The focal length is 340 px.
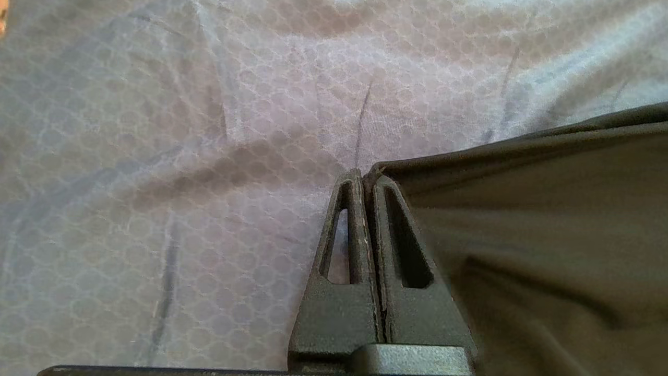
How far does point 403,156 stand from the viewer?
152 mm

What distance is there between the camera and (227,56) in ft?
0.50

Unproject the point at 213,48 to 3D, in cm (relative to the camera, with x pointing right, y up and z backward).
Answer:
(-5.4, 6.5, -15.2)

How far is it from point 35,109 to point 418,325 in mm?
166

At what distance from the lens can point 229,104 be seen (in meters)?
0.15

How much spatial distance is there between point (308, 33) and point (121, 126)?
0.09m

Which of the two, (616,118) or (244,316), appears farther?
(616,118)

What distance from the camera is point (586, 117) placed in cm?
17.1

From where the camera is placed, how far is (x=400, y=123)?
15.6 cm

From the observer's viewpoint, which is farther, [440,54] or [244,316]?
[440,54]

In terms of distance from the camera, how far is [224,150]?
0.463 feet

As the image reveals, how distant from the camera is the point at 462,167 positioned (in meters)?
0.14

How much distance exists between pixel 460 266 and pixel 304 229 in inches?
2.53

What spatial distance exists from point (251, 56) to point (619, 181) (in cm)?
17.9

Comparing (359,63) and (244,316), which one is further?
(359,63)

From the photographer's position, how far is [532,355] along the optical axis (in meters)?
0.13

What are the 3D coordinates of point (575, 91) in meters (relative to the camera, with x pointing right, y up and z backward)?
(0.124, 0.053, -0.173)

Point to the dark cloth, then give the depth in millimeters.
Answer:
[522,235], 142 millimeters
